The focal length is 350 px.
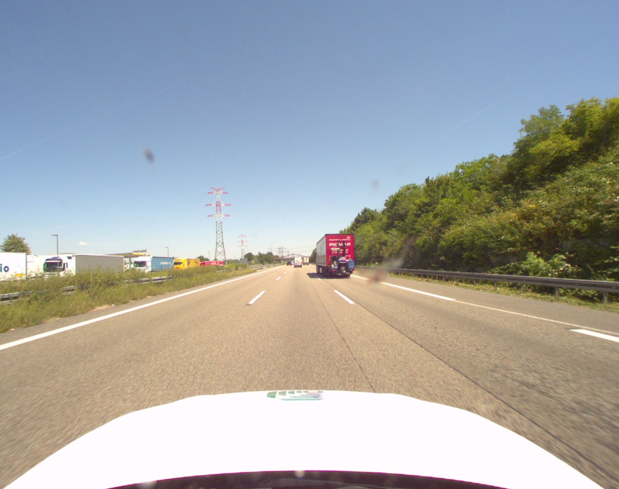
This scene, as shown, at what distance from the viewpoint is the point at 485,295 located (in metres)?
14.6

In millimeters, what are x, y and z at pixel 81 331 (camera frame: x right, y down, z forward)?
(-5233, 1967, 7629)

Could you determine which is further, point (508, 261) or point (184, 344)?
point (508, 261)

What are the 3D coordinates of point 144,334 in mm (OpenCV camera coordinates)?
(-3600, 1930, 7330)

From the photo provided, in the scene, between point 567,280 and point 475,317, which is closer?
point 475,317

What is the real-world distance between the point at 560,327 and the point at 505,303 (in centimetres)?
446

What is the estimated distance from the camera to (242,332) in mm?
7479

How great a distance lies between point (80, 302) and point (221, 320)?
577cm

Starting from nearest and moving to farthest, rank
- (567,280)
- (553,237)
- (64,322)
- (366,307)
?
(64,322) < (366,307) < (567,280) < (553,237)

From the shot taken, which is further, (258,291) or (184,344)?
(258,291)

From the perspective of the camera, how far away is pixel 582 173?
66.1 ft

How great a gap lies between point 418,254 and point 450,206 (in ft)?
20.7

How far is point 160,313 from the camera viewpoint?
10.4 meters

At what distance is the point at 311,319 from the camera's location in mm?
9128

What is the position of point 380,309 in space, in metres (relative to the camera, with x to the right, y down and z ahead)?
(2.19, 2.02, 11.07)

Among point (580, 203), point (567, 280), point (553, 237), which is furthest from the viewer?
point (553, 237)

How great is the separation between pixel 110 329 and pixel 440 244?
88.3 feet

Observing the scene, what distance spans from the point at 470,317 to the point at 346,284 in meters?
13.4

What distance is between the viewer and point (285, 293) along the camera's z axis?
16.7m

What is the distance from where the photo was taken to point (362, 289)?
728 inches

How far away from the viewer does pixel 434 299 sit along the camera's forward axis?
1349cm

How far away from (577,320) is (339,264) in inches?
848

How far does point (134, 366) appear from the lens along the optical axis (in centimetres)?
503
